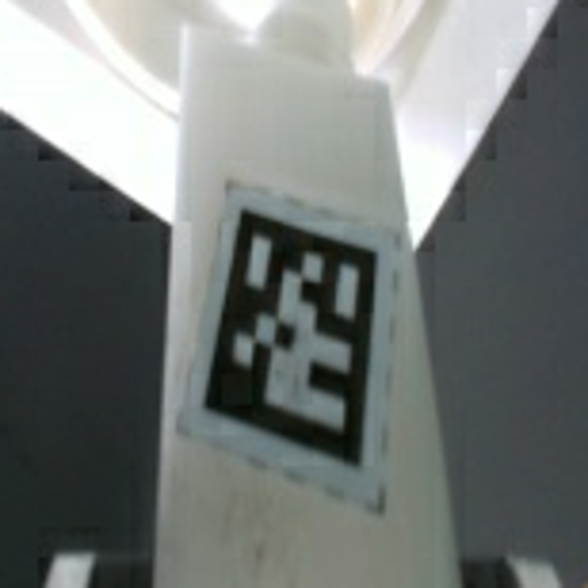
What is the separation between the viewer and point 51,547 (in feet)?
1.014

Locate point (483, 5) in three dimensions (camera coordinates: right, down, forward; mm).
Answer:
(42, -36, 136)

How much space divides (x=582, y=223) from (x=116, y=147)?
0.478ft

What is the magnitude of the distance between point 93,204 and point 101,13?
7.2 centimetres

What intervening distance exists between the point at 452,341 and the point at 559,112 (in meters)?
0.063

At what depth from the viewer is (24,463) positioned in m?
0.276

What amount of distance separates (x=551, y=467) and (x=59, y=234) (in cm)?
20.1

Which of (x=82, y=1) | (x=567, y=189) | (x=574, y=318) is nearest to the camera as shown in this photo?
(x=82, y=1)

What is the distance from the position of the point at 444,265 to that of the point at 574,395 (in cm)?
6.5

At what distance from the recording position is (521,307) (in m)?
0.217

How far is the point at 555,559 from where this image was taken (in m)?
0.285

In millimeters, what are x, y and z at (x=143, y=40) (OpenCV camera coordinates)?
(-37, -36, 147)

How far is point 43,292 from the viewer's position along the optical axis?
22.6 centimetres

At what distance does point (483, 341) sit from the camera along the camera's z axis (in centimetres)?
22.6

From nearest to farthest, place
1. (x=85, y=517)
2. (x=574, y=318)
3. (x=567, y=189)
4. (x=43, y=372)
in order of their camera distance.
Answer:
(x=567, y=189)
(x=574, y=318)
(x=43, y=372)
(x=85, y=517)

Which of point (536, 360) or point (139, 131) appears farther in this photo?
point (536, 360)

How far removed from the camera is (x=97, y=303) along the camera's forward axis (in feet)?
0.746

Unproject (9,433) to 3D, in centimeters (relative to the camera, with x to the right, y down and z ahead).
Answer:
(-12.8, 3.5, 26.7)

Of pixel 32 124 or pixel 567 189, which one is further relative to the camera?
pixel 567 189

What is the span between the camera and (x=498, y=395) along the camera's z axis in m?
0.238

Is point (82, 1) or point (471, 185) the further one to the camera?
point (471, 185)

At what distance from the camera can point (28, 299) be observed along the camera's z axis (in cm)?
22.8
